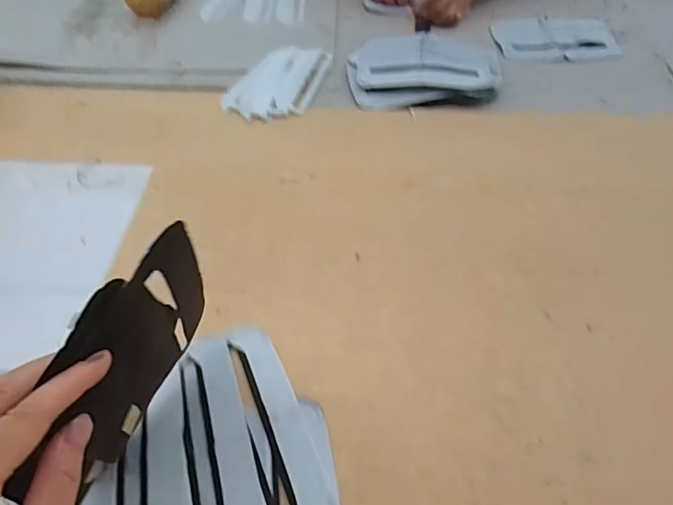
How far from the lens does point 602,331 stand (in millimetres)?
454

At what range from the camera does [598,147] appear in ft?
2.117

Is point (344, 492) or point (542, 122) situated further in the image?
point (542, 122)

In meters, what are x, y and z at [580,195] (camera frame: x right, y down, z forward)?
(0.289, -0.068, 0.577)

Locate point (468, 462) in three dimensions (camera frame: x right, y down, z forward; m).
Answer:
(0.104, 0.164, 0.382)

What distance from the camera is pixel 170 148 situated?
2.090 feet

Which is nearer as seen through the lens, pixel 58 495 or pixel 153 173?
pixel 58 495

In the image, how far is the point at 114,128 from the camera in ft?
2.178

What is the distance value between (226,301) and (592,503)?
1.146 ft

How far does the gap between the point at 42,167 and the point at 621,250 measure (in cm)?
68.9

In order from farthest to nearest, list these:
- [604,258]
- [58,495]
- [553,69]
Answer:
[553,69] > [604,258] > [58,495]

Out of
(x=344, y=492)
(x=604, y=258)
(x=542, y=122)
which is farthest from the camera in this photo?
(x=542, y=122)

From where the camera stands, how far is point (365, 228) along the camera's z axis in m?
0.538

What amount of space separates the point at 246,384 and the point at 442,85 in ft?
1.632

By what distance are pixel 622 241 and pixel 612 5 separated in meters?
0.572

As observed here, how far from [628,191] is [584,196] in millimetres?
55

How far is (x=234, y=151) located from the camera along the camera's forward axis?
0.633 metres

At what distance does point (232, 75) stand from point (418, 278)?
18.85 inches

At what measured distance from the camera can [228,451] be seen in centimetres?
38.2

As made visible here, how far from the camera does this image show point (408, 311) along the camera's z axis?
1.552 ft

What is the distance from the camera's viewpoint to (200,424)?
0.395m

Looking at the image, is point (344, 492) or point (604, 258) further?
point (604, 258)

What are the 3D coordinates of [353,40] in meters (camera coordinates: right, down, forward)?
(0.029, -0.353, 0.809)
